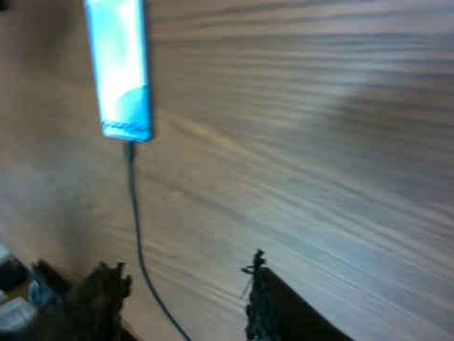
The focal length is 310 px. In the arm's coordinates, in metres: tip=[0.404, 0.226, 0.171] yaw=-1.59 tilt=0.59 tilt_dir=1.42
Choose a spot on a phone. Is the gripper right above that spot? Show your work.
Phone: pixel (114, 15)
Going straight down, the gripper lands at: (318, 148)
Gap right in the picture ≈ -0.201 m
Gap up in the picture ≈ 0.101 m
Picture right, in the arm's axes = (cos(yaw), sin(yaw)) = (cos(-1.59), sin(-1.59)) = (-0.019, -1.000)
Picture up, in the arm's axes = (-sin(yaw), cos(yaw)) = (1.000, -0.019)
Move = gap right * picture right + gap up * picture up = -0.201 * (-0.019, -1.000) + 0.101 * (1.000, -0.019) = (0.105, 0.199) m
Goal = tip + move = (0.404, 0.226) + (0.105, 0.199) = (0.509, 0.425) m
Distance to move = sqrt(0.105^2 + 0.199^2) = 0.225 m
Lined up (within 0.02 m)? 0.225 >= 0.02, so no
